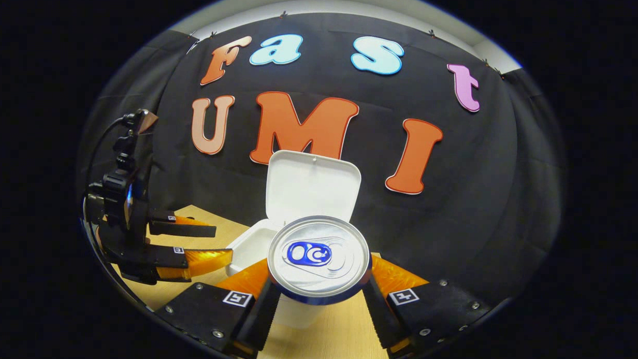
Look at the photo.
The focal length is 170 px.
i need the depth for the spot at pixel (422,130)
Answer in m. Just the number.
0.419
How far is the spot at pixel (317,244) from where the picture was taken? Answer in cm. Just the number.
10.1
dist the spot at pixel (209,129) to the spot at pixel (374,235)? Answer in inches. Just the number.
31.6
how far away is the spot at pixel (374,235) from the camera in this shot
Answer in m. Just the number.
0.574
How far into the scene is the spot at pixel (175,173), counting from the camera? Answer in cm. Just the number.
64.8
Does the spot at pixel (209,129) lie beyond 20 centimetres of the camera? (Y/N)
Y
